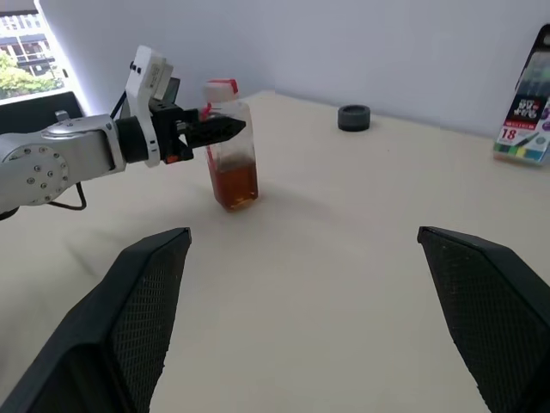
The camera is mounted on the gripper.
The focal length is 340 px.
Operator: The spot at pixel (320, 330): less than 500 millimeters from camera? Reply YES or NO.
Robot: YES
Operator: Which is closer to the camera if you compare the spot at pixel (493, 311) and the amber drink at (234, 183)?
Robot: the spot at pixel (493, 311)
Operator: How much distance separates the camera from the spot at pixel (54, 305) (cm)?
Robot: 34.2 centimeters
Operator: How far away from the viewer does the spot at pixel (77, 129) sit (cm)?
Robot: 32.6 centimeters
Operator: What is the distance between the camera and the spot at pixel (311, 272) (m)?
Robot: 0.350 meters
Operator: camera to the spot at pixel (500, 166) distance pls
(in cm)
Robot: 50.3 centimeters
